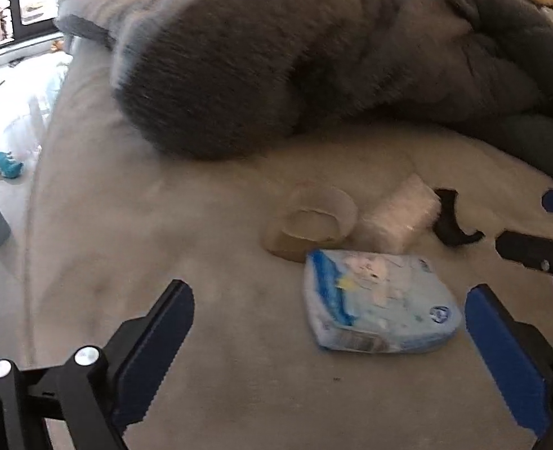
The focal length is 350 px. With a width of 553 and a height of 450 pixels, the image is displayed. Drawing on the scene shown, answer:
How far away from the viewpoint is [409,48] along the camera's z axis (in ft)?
0.703

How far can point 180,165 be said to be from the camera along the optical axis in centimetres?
23.7

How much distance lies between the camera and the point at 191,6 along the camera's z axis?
163 mm

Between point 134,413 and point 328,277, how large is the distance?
115 millimetres

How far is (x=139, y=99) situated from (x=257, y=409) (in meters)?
0.173

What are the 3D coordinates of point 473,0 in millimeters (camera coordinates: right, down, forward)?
(210, -245, 275)

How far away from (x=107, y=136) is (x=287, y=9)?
0.579 feet

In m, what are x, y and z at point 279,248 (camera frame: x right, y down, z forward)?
(0.001, 0.013, 0.188)

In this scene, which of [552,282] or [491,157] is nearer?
[552,282]

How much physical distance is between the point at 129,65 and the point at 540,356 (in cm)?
22.7

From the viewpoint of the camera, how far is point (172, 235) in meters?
0.192

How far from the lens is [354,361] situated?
0.148 meters

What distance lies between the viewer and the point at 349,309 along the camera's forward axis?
0.156 metres

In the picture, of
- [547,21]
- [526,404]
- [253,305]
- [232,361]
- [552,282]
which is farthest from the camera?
[547,21]

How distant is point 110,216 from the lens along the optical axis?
198mm

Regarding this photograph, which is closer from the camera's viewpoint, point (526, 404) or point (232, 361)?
point (526, 404)

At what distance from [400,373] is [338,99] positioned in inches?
7.15

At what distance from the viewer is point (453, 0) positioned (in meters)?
0.261

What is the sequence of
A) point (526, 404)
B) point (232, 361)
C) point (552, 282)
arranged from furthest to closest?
point (552, 282) → point (232, 361) → point (526, 404)

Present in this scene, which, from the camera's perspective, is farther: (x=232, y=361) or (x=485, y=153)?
(x=485, y=153)

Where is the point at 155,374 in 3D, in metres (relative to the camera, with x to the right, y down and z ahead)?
(-0.035, 0.042, 0.087)

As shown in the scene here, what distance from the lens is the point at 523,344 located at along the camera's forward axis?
0.068 m

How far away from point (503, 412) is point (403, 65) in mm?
230
